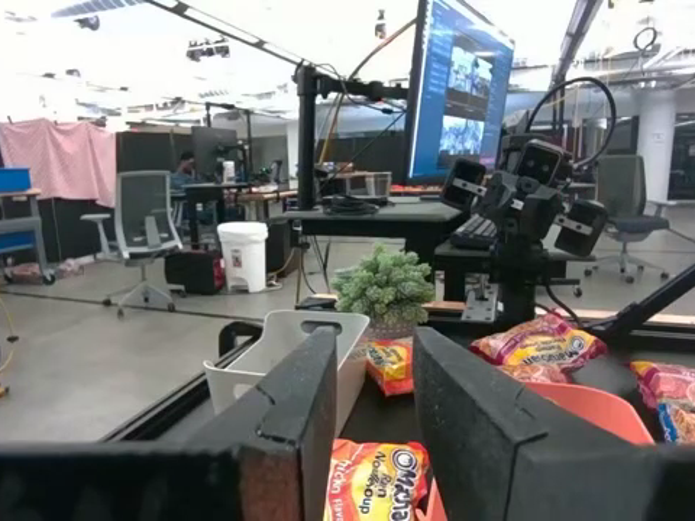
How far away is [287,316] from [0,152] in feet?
17.614

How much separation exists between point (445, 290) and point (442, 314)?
14.67 inches

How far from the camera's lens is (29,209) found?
4.578m

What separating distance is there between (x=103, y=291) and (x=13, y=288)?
100.0cm

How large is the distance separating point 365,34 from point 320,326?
4.617m

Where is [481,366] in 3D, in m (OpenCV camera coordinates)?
(0.024, 0.019, 0.083)

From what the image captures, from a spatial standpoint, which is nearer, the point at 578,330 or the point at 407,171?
the point at 578,330

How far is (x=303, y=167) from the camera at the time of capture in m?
1.334

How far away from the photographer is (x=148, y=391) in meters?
2.447

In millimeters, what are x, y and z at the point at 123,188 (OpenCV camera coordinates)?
(-1719, -551, 3544)

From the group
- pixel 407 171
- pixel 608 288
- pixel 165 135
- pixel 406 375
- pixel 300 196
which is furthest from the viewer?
pixel 165 135

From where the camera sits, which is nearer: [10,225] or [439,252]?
[439,252]

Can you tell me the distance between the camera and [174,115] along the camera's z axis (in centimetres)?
528.5

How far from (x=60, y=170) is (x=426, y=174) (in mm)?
4954

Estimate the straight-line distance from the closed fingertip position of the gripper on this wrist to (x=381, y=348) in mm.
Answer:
503

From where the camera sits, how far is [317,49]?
15.312 ft

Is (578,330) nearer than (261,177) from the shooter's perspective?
Yes

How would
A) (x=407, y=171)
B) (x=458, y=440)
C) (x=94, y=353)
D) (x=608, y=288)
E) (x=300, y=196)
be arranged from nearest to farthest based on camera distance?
1. (x=458, y=440)
2. (x=407, y=171)
3. (x=300, y=196)
4. (x=94, y=353)
5. (x=608, y=288)

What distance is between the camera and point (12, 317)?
3.637 metres

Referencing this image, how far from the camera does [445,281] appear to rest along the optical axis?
118.3cm

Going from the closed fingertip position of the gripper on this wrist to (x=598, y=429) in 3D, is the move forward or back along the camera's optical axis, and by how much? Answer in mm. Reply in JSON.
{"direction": "back", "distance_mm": 48}

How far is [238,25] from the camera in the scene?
168.18 inches

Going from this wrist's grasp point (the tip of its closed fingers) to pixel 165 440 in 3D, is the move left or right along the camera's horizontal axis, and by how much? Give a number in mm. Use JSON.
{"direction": "left", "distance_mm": 195}

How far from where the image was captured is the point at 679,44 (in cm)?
433.8

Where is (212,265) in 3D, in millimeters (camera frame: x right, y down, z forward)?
(-1201, 45, 4126)

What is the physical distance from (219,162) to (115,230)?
127.4 cm

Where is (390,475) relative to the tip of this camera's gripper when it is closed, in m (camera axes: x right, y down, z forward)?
(0.026, 0.146, 0.252)
